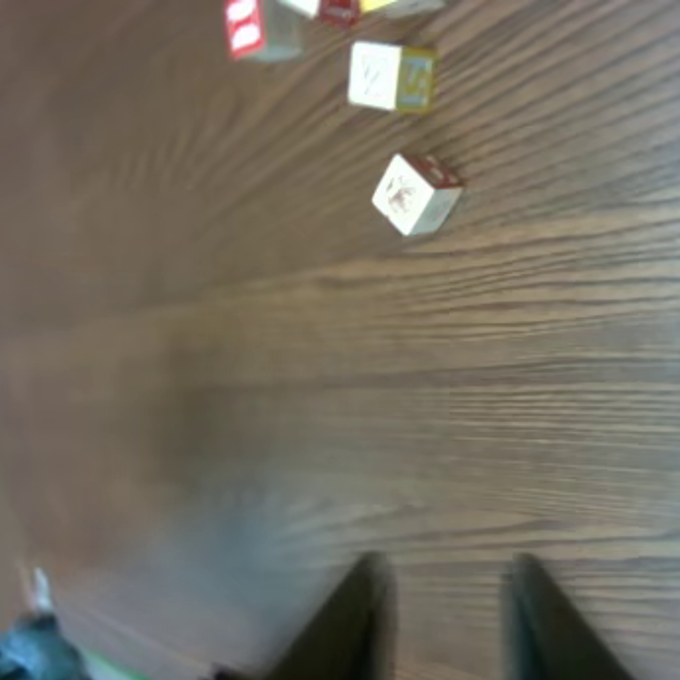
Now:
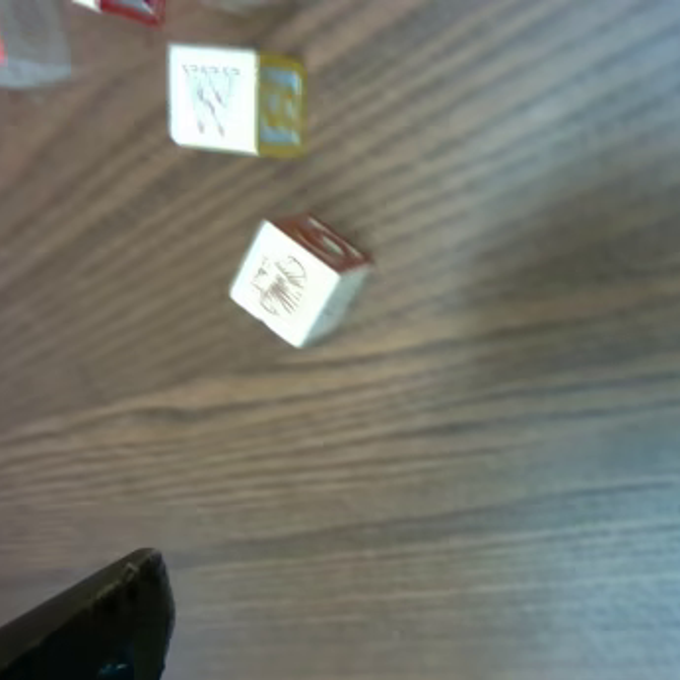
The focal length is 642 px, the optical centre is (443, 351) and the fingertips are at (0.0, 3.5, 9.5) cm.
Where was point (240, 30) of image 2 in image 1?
[399, 30]
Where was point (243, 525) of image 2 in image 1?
[370, 363]
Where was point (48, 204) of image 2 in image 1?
[278, 136]
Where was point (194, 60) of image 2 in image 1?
[365, 51]
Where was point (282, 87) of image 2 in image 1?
[417, 69]
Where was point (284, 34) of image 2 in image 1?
[425, 33]
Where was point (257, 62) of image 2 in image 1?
[401, 53]
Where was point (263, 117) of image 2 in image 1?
[402, 88]
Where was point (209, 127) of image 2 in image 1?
[370, 93]
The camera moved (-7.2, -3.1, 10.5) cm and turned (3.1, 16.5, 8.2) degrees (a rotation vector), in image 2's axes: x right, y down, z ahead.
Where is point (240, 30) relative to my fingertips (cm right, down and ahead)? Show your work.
Same point in image 1: (399, 30)
Lens distortion: small
With the camera's turn undone = (399, 30) rotated by (-3.1, -16.5, -8.2) degrees = (162, 74)
Disparity in x = 162 - 240 = -78 px
Pixels from centre = 162 - 443 = -281 px
Depth = (focal length · move right - pixels from centre · move ahead) / disparity = (642 · (-7.2) - (-281) · 10.5) / (-78) = (-4622.4 - (-2950.5)) / (-78) = -1671.9 / (-78) = 21.4 cm
Right of the camera = (x - centre x) · depth / focal length = (240 - 443) · 21.4 / 642 = -6.8 cm
Down from the camera = (y - centre y) · depth / focal length = (30 - 351) · 21.4 / 642 = -10.7 cm
From the fingertips = (right, down, depth) - fingertips = (-6.8, -10.7, 21.4) - (0.0, 3.5, 9.5) = (-6.8, -14.2, 11.9) cm
Between the fingers? no
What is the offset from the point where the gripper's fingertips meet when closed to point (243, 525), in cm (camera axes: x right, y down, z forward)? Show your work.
Same point in image 1: (370, 363)
Lens distortion: small
With the camera's turn undone = (370, 363) rotated by (-3.1, -16.5, -8.2) degrees = (176, 425)
Disparity in y = 425 - 525 = -100 px
Pixels from centre = 425 - 351 = 74 px
Depth = (focal length · move down - pixels from centre · move ahead) / disparity = (642 · (-3.1) - 74 · 10.5) / (-100) = (-1990.2 - 777) / (-100) = -2767.2 / (-100) = 27.7 cm
Right of the camera = (x - centre x) · depth / focal length = (243 - 443) · 27.7 / 642 = -8.6 cm
Down from the camera = (y - centre y) · depth / focal length = (525 - 351) · 27.7 / 642 = 7.5 cm
From the fingertips = (right, down, depth) - fingertips = (-8.6, 7.5, 27.7) - (0.0, 3.5, 9.5) = (-8.6, 4.0, 18.2) cm
Between the fingers? no
